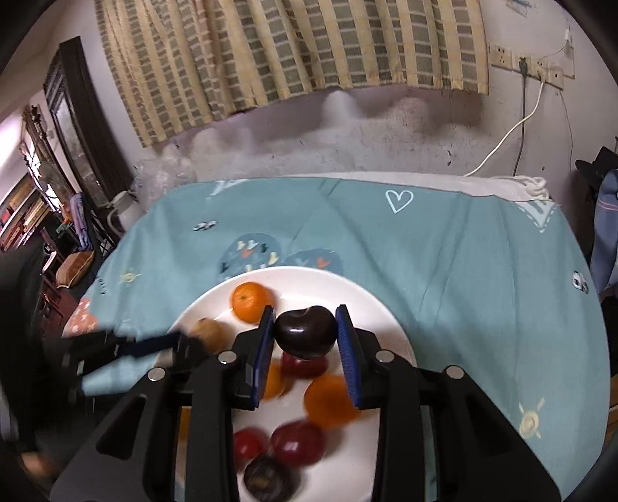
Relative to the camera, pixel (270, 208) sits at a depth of thirty-seven centimetres.
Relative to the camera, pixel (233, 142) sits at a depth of ninety-one centimetres.
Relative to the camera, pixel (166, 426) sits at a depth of five centimetres.
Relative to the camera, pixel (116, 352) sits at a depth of twelve centimetres.
